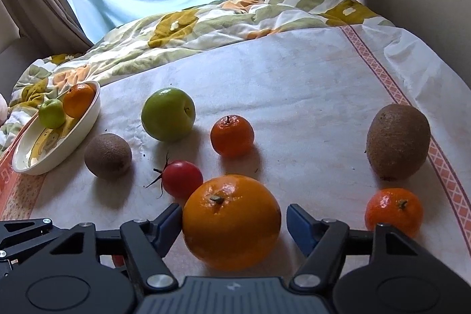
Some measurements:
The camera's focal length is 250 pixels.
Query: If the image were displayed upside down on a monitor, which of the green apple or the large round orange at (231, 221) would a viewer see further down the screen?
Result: The green apple.
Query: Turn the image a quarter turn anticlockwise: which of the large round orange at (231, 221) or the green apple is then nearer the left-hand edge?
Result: The green apple.
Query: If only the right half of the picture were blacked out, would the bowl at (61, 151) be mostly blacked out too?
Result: No.
